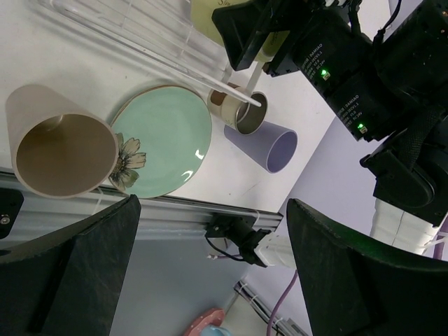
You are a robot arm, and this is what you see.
Distance, please: fingertips to the plate seen at (162, 127).
Answer: 12.6 in.
Hey, is the tan cup seen at (220, 106) within 6 in of your fingertips right now?
Answer: No.
